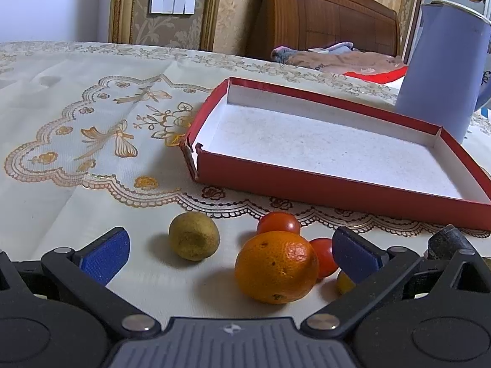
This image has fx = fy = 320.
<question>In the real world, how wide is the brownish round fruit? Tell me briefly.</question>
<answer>Width-wise, the brownish round fruit comes in at 1.2 inches.</answer>
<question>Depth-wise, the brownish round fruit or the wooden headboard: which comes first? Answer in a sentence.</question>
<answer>Of the brownish round fruit and the wooden headboard, the one in front from the camera's view is the brownish round fruit.</answer>
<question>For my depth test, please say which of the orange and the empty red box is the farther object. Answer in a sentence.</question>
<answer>Between the orange and the empty red box, the greater distance from the camera belongs to the empty red box.</answer>
